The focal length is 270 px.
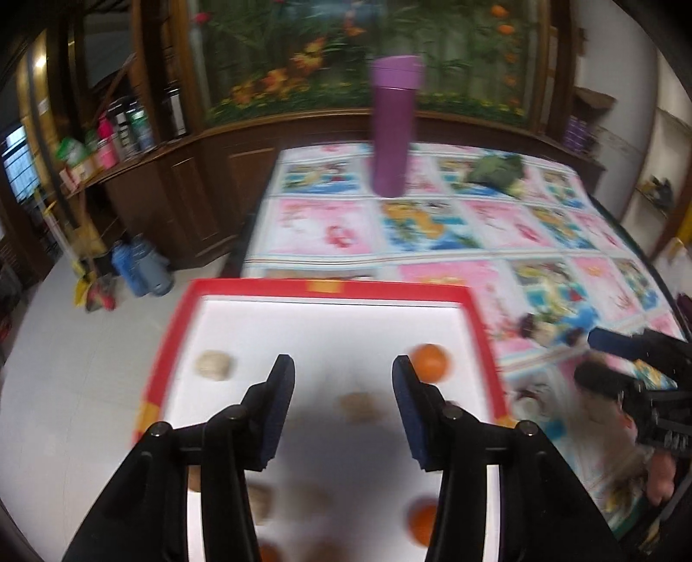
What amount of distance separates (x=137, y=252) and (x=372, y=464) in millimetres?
1485

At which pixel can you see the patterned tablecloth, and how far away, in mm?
(433, 225), 341 mm

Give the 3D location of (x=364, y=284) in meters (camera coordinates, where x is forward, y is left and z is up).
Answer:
(0.230, -0.018, 0.007)

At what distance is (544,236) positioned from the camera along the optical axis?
0.331m

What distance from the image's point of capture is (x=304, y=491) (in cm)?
13.7

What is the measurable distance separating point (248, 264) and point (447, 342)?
0.718ft

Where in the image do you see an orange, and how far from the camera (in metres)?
(429,362), 0.178 metres

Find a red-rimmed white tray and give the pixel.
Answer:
[328,286]

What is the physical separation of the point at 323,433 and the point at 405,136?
0.369 m

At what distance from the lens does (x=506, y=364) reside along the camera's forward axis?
8.01 inches

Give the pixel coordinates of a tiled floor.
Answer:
[64, 345]

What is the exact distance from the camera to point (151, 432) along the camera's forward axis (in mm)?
60

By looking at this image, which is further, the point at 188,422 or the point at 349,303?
the point at 349,303

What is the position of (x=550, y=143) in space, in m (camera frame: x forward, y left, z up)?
(0.977, -1.159, 0.833)

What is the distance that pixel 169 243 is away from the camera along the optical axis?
126.3cm

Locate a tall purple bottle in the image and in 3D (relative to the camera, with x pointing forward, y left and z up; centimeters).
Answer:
(393, 125), at (30.8, -6.8, 22.7)

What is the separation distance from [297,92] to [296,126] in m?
0.179

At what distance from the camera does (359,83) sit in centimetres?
96.4

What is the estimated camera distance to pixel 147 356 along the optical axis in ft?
3.423

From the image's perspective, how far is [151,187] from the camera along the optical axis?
3.252 feet

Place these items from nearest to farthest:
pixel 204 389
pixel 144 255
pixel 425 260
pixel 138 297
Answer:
pixel 204 389 < pixel 425 260 < pixel 144 255 < pixel 138 297

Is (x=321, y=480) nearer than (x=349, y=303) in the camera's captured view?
Yes
